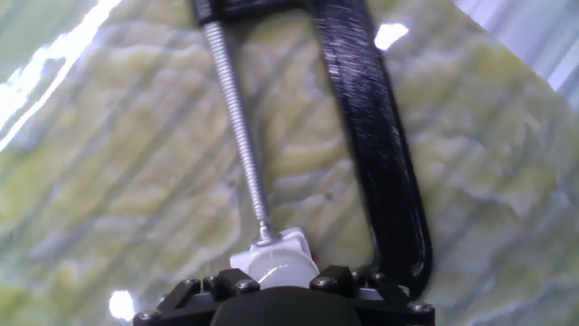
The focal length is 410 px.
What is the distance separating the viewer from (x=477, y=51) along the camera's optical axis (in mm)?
339

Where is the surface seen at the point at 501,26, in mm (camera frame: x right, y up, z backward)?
(173, 110, -340)

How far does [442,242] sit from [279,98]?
0.598 ft

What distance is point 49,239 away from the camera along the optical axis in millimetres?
346

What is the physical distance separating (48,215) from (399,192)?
292 millimetres

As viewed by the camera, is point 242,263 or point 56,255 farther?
point 56,255

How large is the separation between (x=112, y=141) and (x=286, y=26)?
173 mm

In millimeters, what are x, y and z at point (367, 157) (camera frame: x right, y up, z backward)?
(61, 2, -330)

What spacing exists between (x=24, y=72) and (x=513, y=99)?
0.406 meters

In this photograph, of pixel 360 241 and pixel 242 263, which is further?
pixel 360 241

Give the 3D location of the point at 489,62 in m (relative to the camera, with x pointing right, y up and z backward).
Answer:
(0.163, 0.080, -0.340)

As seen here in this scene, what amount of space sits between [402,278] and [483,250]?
7.5cm

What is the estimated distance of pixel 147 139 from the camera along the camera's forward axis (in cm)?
34.2

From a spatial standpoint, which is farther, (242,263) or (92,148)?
(92,148)

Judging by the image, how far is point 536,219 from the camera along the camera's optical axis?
1.122 feet

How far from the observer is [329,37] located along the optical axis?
1.074ft

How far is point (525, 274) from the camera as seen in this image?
343 millimetres

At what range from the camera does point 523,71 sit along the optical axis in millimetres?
340

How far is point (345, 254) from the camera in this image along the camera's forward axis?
0.345 meters

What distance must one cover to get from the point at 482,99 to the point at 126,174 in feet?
0.994

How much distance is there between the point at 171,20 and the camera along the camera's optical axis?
33.9 centimetres
